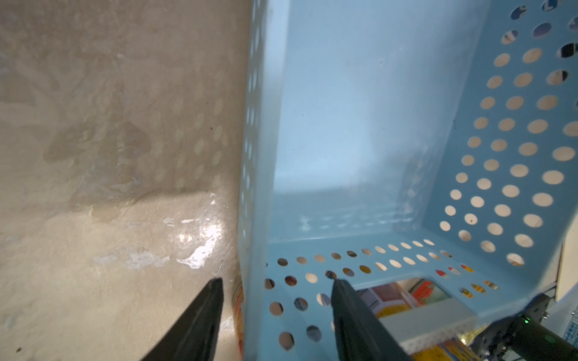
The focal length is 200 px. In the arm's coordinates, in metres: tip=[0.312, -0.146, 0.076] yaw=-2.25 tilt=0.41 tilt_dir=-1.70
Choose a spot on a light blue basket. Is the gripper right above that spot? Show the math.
Light blue basket: at (400, 148)
Going straight down, the gripper lands at: (254, 227)
Error right in the picture ≈ 0.129 m
Error up in the picture ≈ 0.050 m
Picture right, in the arm's axes = (cos(yaw), sin(yaw)) = (cos(-2.25), sin(-2.25)) = (-0.628, -0.778)
Picture up, in the arm's axes = (-sin(yaw), cos(yaw)) = (0.778, -0.628)
Move = error right · picture right + error up · picture up = 0.129 · (-0.628, -0.778) + 0.050 · (0.778, -0.628) = (-0.042, -0.132) m
Target = tip + move = (0.312, -0.146) + (-0.042, -0.132) = (0.270, -0.278) m
Length of the move = √((-0.042)² + (-0.132)²) = 0.139 m
Lined up (within 0.02 m)? 0.139 ≥ 0.02, so no
